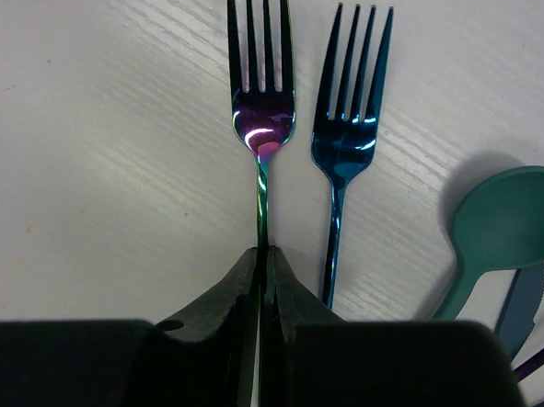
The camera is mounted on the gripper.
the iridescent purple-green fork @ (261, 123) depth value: 13.4 cm
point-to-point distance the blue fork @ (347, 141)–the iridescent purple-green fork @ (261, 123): 3.2 cm
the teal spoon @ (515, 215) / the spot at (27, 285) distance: 20.4 cm
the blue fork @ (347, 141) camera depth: 13.3 cm
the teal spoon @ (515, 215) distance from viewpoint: 12.8 cm
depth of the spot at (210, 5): 13.2 cm
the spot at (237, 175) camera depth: 14.4 cm
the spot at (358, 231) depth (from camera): 14.5 cm
